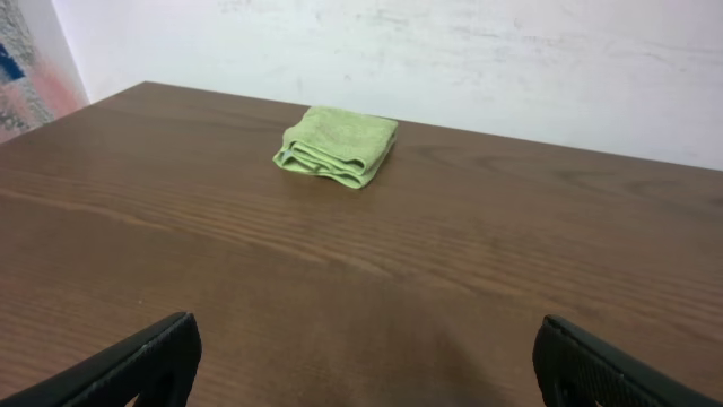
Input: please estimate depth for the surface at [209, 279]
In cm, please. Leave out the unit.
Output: 31.1
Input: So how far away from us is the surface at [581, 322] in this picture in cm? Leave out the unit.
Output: 30.1
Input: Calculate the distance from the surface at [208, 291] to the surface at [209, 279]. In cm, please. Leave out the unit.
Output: 1.3
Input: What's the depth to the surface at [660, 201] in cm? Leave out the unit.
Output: 46.7
